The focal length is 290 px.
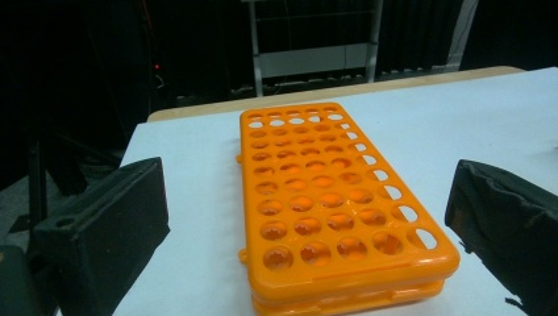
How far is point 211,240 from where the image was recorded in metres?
0.25

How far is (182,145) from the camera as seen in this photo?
0.39 metres

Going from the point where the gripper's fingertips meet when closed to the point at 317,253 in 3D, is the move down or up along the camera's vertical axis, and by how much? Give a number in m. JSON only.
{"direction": "down", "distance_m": 0.051}

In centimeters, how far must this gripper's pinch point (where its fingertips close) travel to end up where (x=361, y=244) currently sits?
9.1

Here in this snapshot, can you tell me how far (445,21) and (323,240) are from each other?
2733 mm

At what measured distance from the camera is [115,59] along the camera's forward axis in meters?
1.27

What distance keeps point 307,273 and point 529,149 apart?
343mm

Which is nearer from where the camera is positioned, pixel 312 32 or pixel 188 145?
pixel 188 145

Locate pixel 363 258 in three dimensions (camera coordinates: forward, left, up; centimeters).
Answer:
(17.0, -5.0, -6.0)

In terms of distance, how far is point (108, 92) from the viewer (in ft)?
4.22

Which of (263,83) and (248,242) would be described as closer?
(248,242)

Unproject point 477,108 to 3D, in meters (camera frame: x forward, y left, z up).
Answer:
(0.438, -0.305, 0.078)

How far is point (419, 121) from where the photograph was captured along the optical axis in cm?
41.2

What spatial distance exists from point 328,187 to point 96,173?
150.7cm

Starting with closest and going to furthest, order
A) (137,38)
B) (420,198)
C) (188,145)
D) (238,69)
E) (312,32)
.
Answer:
1. (420,198)
2. (188,145)
3. (137,38)
4. (312,32)
5. (238,69)

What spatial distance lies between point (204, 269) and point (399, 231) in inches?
5.81

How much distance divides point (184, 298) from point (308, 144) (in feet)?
0.55

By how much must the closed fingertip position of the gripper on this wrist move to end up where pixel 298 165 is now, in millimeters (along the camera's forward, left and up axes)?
(140, -7, 2)

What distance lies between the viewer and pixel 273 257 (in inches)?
6.94

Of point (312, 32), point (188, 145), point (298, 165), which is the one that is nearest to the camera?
point (298, 165)

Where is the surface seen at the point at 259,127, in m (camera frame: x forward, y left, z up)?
(0.326, 0.022, 0.036)

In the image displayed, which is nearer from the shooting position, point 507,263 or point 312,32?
point 507,263

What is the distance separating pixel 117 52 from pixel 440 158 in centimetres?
138.1

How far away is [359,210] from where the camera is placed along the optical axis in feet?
0.66

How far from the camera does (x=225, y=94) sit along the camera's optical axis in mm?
1782

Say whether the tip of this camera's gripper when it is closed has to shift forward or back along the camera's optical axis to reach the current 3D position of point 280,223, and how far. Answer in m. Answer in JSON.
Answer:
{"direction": "forward", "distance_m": 0.082}

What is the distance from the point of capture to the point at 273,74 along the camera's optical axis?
1838 mm
